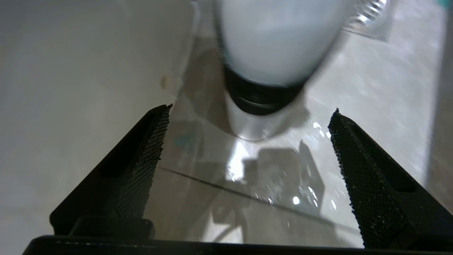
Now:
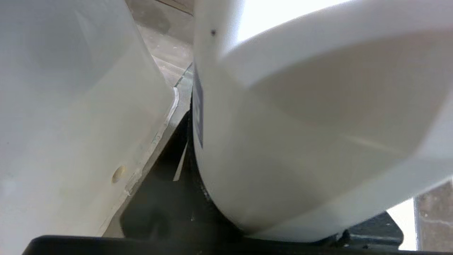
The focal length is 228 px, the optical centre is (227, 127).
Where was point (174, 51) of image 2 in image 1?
out of view
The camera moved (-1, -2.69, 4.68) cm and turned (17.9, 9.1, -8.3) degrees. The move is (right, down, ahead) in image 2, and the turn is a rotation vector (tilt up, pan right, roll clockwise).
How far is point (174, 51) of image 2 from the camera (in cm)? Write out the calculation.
In image 1: out of view, so can't triangulate
Depth ~ 38.3 cm
